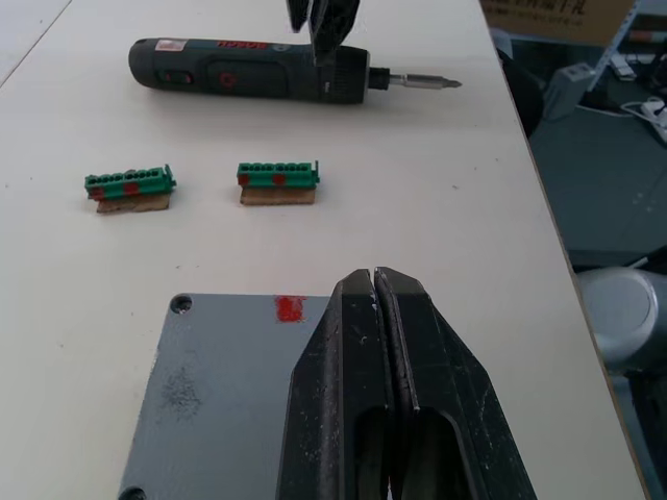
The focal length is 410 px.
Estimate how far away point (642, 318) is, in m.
0.309
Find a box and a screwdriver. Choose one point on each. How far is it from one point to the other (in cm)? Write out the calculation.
Box: pixel (577, 21), depth ~ 119.4 cm
Screwdriver: pixel (212, 67), depth ~ 28.2 cm
Gap across the image ~ 97.0 cm
Depth gap = 119.4 - 28.2 = 91.2 cm
Distance = sqrt(gap across the image**2 + depth gap**2) = sqrt(97.0**2 + 91.2**2) = 133.1 cm
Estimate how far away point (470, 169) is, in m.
0.267
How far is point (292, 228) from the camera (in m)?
0.236
